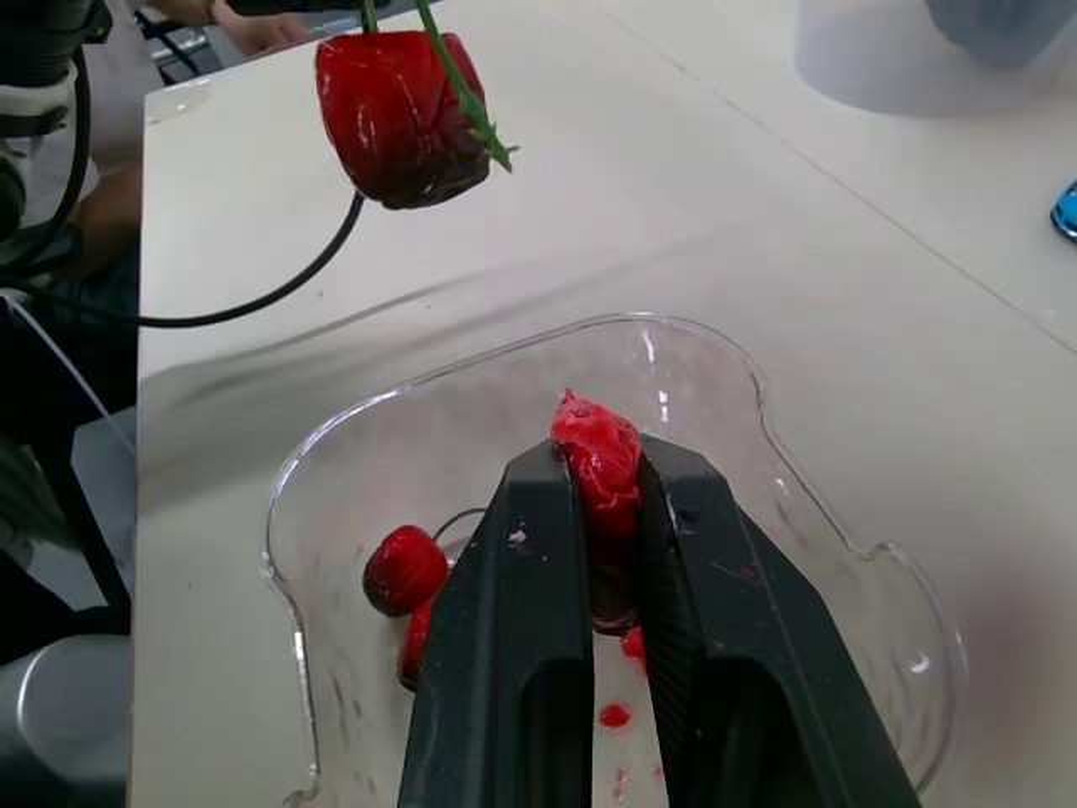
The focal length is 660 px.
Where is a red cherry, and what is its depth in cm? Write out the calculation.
Position in the image: (406, 573)
Edges: (371, 604), (433, 542)
Size in the image = sqrt((433 - 371)^2 + (604 - 542)^2) = 88 px
Actual size: about 2.9 cm
Depth = focal length * actual size / size in the image = 660 * 2.9 / 88 = 21.8 cm
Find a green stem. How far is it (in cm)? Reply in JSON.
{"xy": [473, 108], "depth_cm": 11.5}
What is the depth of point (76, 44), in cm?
24.7
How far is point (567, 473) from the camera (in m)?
0.080
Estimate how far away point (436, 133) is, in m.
0.113
